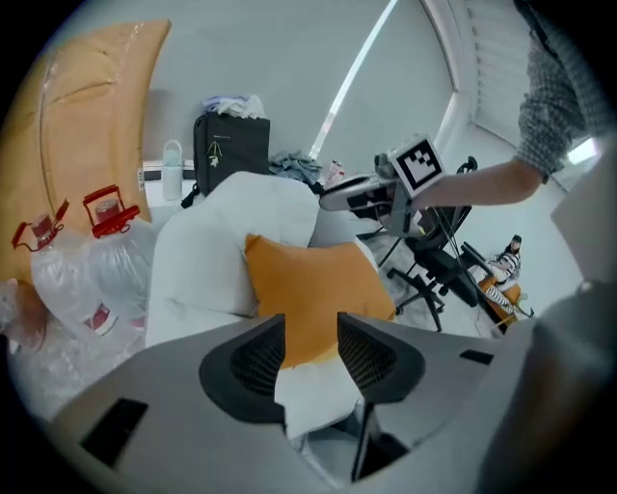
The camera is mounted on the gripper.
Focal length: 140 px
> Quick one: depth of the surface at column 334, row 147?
36.6 in
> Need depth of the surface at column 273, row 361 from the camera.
3.0 in
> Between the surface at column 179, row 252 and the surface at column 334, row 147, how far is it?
42.9 in
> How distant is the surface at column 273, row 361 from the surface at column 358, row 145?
51.8 in
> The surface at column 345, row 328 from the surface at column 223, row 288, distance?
12.2 in
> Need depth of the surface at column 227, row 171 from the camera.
19.6 in
